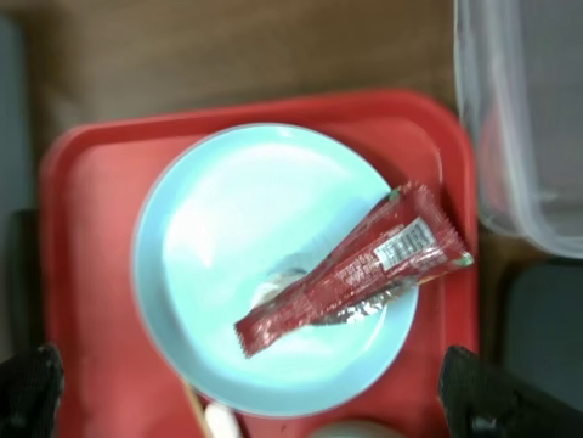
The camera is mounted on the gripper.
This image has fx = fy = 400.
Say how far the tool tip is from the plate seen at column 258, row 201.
About 0.175 meters
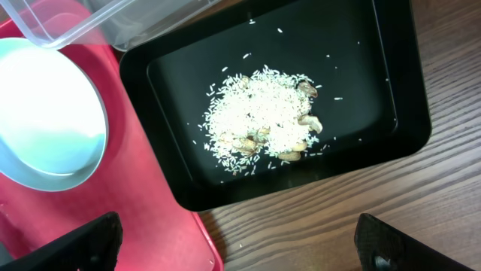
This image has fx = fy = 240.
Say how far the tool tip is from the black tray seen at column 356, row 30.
About 0.237 meters
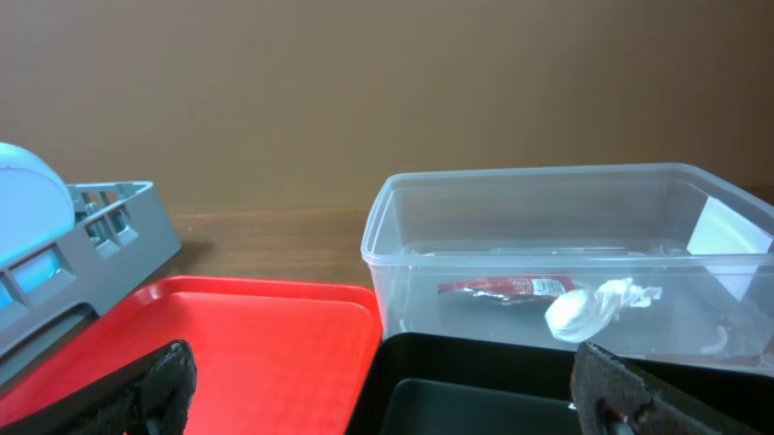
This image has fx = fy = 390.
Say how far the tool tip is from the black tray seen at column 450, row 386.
About 0.238 meters
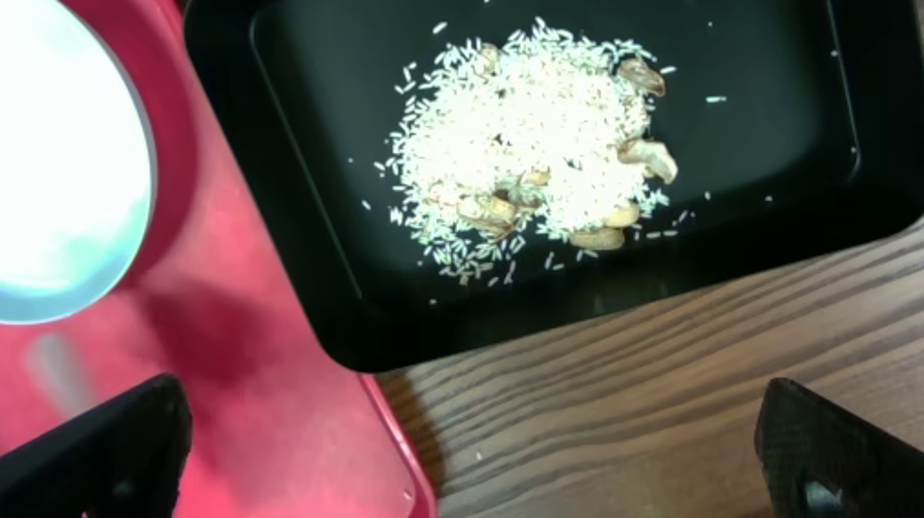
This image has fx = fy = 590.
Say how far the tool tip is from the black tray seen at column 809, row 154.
About 0.234 meters
